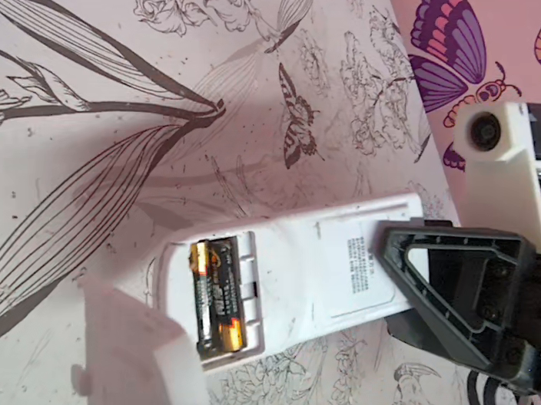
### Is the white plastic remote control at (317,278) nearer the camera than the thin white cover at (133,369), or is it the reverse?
the thin white cover

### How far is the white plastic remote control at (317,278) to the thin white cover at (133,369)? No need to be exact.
around 15 cm

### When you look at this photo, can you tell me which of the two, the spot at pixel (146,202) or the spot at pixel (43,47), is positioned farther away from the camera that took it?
the spot at pixel (146,202)

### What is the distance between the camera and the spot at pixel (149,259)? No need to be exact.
around 28 cm

